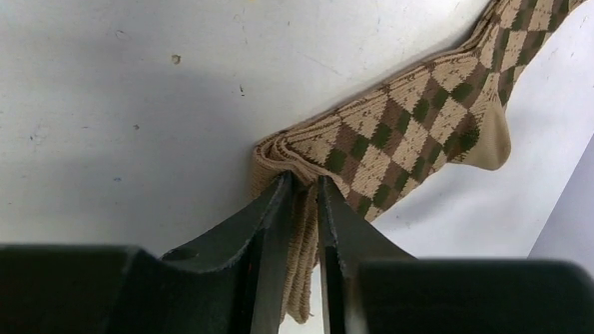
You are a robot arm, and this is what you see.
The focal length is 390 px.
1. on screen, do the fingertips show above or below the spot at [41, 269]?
above
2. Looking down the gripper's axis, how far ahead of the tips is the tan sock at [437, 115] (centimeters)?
5.7 centimeters
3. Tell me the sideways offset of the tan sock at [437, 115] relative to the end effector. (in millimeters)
right by 68 millimeters
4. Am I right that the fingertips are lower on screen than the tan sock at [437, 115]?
yes
